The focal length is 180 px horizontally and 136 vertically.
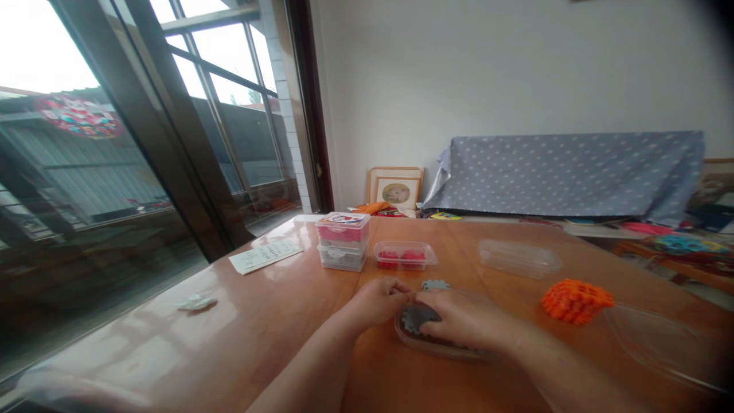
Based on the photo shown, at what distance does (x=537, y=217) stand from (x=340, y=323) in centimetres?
198.8

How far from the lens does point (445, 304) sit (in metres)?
0.26

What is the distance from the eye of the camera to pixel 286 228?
0.81 metres

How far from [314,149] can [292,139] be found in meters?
0.19

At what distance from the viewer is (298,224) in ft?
2.78

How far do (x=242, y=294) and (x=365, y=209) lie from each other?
47.51 inches

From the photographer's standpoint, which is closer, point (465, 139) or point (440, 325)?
point (440, 325)

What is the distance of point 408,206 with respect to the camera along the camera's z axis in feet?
5.14

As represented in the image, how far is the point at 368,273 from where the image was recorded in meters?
0.50

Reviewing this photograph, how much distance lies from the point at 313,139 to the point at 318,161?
19.8 centimetres

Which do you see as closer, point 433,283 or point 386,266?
point 433,283

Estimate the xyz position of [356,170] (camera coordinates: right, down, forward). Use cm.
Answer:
(-12.1, -52.4, 174.3)

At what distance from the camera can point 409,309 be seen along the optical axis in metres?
0.35

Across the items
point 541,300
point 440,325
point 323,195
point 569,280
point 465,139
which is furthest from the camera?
point 323,195

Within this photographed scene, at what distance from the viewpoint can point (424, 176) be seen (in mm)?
1586

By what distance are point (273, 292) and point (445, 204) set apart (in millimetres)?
1357

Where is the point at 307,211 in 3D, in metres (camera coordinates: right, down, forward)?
(-0.585, -0.009, 1.733)

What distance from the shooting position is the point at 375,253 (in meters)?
0.52

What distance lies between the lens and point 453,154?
4.070 feet

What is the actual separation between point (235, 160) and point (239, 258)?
8.191 feet

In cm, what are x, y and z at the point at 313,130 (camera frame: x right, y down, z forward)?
(-40.0, -77.9, 131.5)

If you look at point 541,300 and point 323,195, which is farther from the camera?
point 323,195

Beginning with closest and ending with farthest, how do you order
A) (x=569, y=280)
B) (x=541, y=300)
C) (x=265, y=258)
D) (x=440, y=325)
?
(x=440, y=325) < (x=569, y=280) < (x=541, y=300) < (x=265, y=258)
